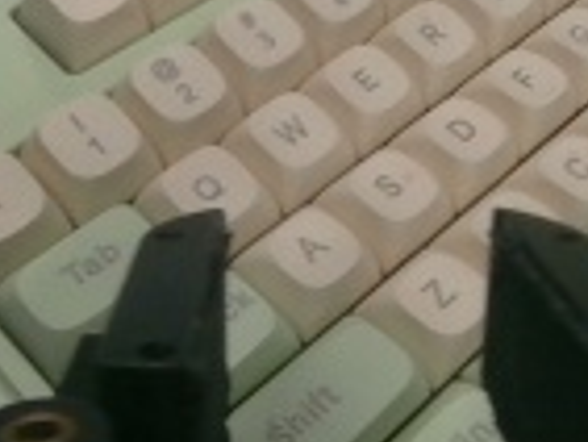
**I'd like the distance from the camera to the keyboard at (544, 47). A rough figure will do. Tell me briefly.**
Approximately 0.18 m.

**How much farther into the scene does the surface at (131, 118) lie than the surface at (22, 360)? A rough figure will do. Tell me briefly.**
It's 0.02 m deeper.

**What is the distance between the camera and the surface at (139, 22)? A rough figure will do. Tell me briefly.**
Close to 0.17 m.

